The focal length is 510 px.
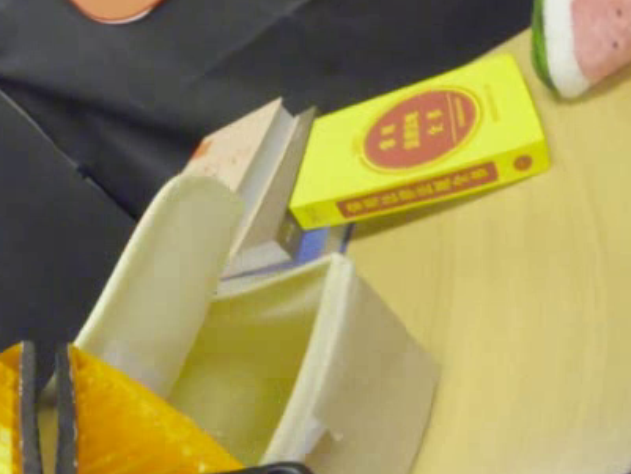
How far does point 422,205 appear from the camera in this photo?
1.759ft

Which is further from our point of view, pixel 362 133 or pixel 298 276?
pixel 362 133

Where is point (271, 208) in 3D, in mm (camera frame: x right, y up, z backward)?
(-50, 36, -561)

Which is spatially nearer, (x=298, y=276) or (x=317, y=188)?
(x=298, y=276)

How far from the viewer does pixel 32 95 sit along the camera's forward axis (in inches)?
36.30

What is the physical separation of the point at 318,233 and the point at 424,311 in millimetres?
178

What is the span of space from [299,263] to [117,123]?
2.091 ft

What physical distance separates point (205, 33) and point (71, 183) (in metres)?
0.506

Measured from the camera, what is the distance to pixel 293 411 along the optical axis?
200 mm

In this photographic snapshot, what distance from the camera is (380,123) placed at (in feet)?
1.851

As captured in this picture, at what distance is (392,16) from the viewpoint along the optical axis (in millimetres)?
720

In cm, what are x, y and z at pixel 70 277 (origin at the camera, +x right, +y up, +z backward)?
(-51.5, -11.5, -100.4)

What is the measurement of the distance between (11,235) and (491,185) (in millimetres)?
903

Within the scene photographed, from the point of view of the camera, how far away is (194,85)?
2.830 ft

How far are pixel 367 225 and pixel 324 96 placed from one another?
377 millimetres

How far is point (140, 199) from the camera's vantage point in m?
1.112

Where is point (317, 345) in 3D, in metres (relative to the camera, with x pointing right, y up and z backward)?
(0.005, -0.054, -0.222)

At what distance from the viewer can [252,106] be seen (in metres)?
0.877

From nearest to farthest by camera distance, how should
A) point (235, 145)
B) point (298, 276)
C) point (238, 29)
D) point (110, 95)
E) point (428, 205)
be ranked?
point (298, 276) < point (428, 205) < point (235, 145) < point (238, 29) < point (110, 95)

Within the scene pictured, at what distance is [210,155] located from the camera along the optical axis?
71.8 cm

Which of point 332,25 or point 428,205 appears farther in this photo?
point 332,25

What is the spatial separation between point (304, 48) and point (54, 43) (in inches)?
19.79

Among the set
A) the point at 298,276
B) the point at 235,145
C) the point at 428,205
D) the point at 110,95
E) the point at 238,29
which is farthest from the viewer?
the point at 110,95
